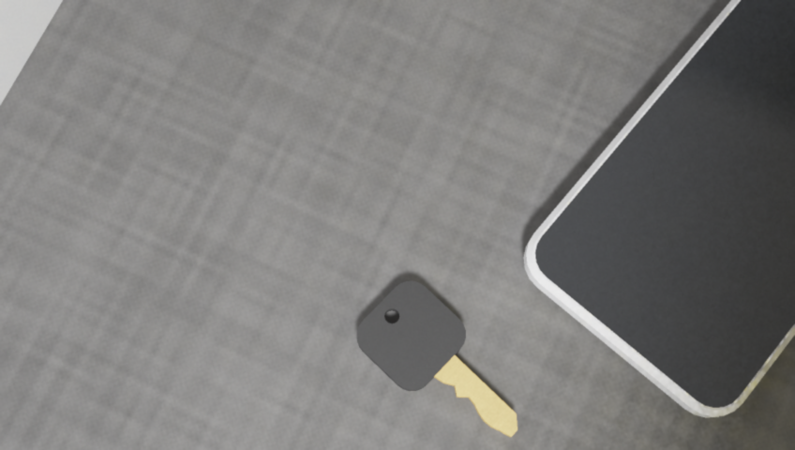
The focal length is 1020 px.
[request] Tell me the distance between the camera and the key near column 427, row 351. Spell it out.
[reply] Twenty-seven centimetres.
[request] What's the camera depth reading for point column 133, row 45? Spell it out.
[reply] Twenty-nine centimetres.
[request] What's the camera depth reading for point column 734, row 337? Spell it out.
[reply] Twenty-seven centimetres.
